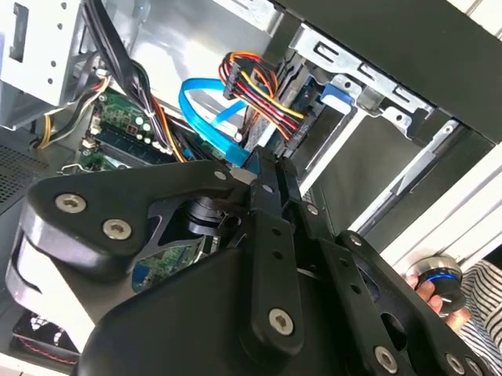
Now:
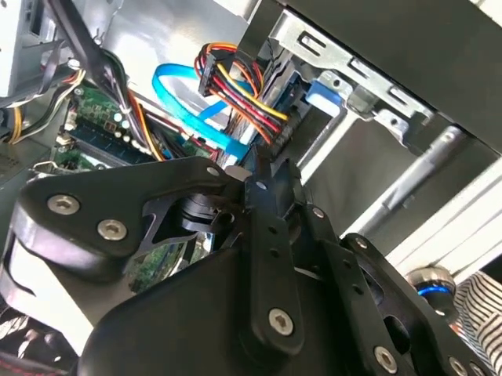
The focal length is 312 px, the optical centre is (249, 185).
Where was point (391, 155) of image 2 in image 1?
[396, 148]
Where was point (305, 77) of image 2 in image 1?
[319, 80]
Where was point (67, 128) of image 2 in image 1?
[93, 132]
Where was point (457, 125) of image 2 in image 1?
[455, 119]
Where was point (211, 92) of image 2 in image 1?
[235, 96]
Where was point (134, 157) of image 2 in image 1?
[154, 157]
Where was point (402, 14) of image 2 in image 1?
[404, 25]
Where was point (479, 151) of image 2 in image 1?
[476, 141]
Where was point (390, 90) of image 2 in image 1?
[395, 90]
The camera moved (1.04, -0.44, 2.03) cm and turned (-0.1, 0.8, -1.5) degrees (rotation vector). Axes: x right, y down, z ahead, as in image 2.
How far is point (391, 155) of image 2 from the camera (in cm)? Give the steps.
Same point in image 1: (396, 148)
Lens distortion: small
With the camera's turn undone = (396, 148) rotated by (0.1, -0.8, 1.5) degrees = (392, 151)
Parallax in y = 151 - 155 = -4 px, too small to triangulate
Depth ~ 19.9 cm
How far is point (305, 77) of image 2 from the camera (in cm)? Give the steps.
Same point in image 1: (319, 80)
Lens distortion: small
With the camera's turn undone = (319, 80) rotated by (0.1, -0.8, 1.5) degrees = (317, 82)
Parallax in x = 317 - 305 = 12 px
Pixels from centre = 317 - 249 = 68 px
Depth = (focal length * move right - pixels from centre * move ahead) / parallax = (312 * 1.04 - 68 * 2.03) / 12 = (324.48 - 138.04) / 12 = 186.44 / 12 = 15.5 cm
